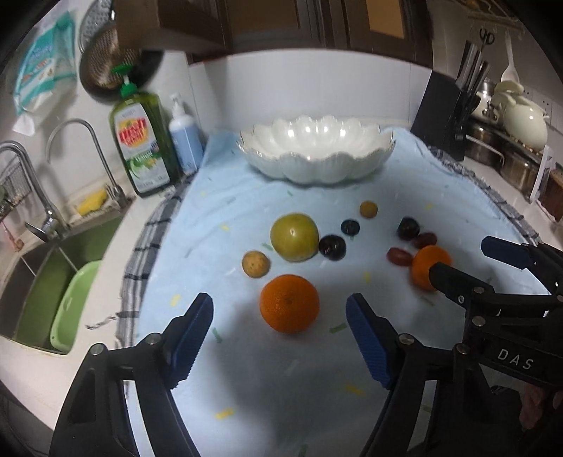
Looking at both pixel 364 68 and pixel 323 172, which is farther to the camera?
pixel 364 68

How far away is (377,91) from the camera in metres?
0.435

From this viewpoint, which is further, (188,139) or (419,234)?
(188,139)

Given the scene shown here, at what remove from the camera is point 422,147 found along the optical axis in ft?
1.359

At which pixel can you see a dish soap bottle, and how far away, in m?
(143, 141), 0.318 m

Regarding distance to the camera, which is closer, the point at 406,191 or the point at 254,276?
the point at 254,276

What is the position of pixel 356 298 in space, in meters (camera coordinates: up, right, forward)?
(-0.030, 0.039, 0.101)

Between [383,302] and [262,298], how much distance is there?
106mm

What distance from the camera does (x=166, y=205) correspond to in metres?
0.328

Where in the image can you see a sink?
(46, 281)

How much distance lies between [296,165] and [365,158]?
0.306 ft

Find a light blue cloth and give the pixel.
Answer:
(225, 197)

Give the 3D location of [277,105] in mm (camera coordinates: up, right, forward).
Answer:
(312, -3, 434)

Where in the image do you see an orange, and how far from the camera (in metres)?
[289,302], 0.149 metres

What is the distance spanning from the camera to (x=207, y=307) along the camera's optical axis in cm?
10.4

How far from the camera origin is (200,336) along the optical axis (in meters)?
0.090

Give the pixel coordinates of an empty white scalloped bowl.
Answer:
(317, 155)

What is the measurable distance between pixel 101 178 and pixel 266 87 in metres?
0.495

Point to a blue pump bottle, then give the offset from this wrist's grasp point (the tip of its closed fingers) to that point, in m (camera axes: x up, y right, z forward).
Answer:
[185, 141], offset (0.235, -0.191, 0.249)

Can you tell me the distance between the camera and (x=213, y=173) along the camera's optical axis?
0.408 meters

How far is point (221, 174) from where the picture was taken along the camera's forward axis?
0.403m

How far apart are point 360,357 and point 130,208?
1.542ft

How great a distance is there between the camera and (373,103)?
1.505ft
